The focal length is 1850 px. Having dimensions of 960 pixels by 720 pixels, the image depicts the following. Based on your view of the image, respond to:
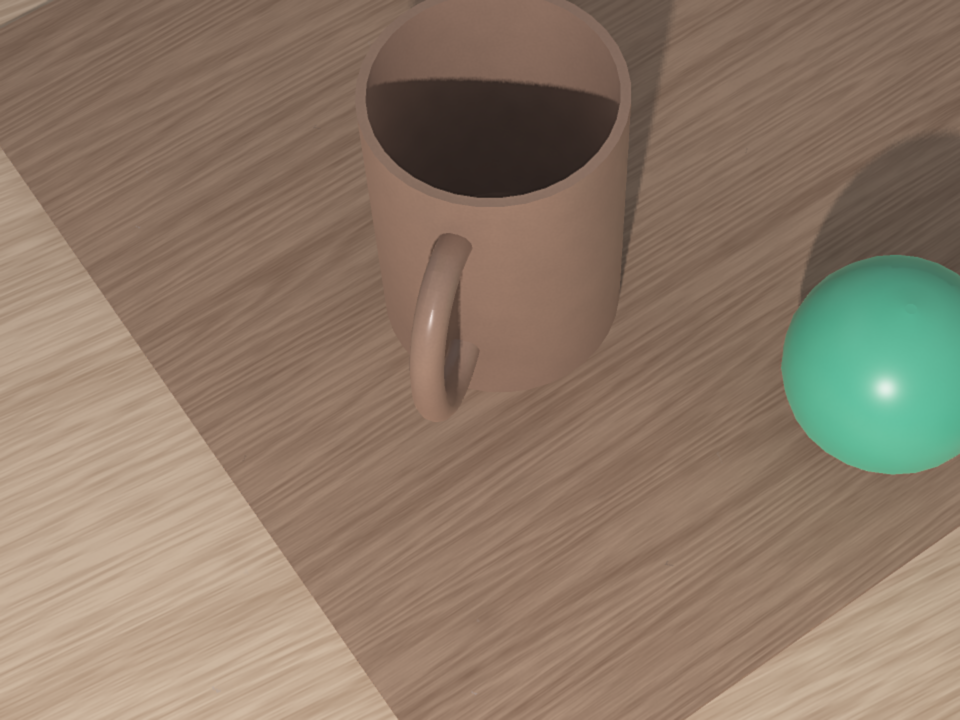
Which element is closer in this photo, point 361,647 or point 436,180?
point 361,647

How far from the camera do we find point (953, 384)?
1.749 ft

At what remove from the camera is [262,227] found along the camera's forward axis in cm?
63.7

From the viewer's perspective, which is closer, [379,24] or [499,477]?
[499,477]

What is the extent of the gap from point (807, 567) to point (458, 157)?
0.574ft

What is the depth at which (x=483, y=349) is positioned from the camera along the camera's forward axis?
57.8cm

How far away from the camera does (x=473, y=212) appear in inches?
20.11

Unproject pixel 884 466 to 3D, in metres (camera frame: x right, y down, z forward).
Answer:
(0.120, 0.032, 0.552)

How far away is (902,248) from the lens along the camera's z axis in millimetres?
624

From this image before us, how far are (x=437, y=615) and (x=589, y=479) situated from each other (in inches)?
2.58

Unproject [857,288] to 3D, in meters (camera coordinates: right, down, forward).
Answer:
(0.111, -0.021, 0.545)

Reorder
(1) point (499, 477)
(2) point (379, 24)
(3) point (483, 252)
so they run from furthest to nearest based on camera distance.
(2) point (379, 24) → (1) point (499, 477) → (3) point (483, 252)

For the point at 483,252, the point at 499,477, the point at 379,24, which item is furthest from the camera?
the point at 379,24

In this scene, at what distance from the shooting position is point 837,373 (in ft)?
1.769

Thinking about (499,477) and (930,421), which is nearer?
(930,421)

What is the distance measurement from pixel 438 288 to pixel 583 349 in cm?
9.7

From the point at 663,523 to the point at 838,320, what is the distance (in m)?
0.086

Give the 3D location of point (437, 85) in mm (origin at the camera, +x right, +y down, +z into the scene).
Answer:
(-13, -85, 575)

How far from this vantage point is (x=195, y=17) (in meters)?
0.683

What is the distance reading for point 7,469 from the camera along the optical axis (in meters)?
0.598

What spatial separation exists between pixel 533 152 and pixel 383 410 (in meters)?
0.099

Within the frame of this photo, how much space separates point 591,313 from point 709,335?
49 millimetres

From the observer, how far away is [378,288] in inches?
24.53
